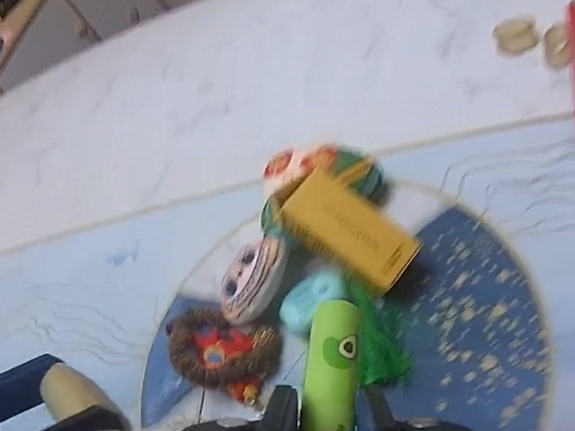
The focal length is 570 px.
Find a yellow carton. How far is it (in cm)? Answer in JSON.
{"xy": [351, 224], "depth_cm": 29.4}
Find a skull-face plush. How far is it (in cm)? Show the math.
Location: (255, 279)
Edge pixels: (227, 319), (282, 237)
Apparent size = √((282 - 227)² + (319 - 237)²) = 99 px
True size ≈ 5.5 cm
Distance from the camera = focal length · true size / apparent size = 570 · 5.5 / 99 = 31.7 cm
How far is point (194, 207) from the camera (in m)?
0.418
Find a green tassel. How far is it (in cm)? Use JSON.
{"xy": [383, 348], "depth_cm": 29.4}
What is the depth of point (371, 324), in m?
0.304
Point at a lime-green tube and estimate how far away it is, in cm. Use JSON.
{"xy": [328, 417], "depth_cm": 13.9}
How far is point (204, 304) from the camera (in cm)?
36.7
